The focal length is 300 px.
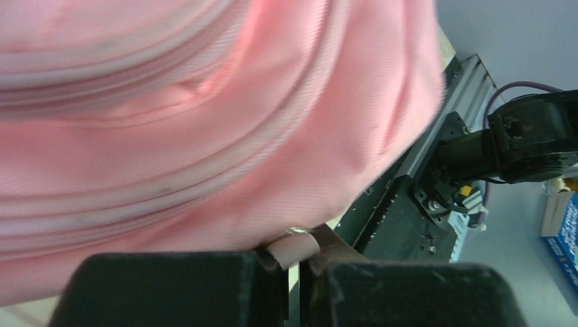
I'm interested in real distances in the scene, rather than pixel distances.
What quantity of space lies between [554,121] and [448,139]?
12.7 centimetres

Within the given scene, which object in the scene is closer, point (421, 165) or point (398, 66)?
point (398, 66)

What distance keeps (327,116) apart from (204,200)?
0.060 m

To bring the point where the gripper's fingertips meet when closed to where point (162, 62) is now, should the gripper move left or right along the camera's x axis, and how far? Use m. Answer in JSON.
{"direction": "left", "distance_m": 0.053}

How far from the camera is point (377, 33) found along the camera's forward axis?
0.132m

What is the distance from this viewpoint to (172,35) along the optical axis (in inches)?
4.57

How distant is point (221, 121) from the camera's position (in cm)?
11.9

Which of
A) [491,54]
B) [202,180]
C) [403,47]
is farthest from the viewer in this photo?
[491,54]

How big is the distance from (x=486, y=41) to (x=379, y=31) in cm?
57.1

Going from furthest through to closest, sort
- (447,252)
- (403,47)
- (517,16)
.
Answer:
(517,16)
(447,252)
(403,47)

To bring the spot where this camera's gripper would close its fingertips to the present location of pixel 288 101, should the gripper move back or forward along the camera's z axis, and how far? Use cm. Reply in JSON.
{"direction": "back", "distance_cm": 2.9}

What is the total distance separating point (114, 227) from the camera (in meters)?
0.111

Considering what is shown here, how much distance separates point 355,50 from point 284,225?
0.273 ft

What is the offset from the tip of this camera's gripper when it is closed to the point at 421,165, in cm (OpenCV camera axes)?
(16.5, -1.7, 23.1)

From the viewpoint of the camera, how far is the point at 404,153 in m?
0.394

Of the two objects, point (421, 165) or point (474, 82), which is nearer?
point (421, 165)

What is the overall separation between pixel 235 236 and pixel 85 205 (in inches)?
2.24

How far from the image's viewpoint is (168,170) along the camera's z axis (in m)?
0.111

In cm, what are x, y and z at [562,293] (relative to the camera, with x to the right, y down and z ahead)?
(47.3, 22.9, 51.3)

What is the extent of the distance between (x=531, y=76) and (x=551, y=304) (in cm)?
40.7

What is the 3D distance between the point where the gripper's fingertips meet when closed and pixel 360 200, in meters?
0.190

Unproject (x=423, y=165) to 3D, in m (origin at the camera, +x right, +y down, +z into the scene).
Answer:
(0.168, 0.003, 0.380)

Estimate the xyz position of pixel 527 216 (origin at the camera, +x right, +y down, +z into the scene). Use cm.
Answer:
(42.1, 9.6, 52.4)

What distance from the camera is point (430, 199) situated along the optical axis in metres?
0.363

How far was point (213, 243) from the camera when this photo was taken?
104 millimetres

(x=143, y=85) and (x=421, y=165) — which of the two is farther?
(x=421, y=165)

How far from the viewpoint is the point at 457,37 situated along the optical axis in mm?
581
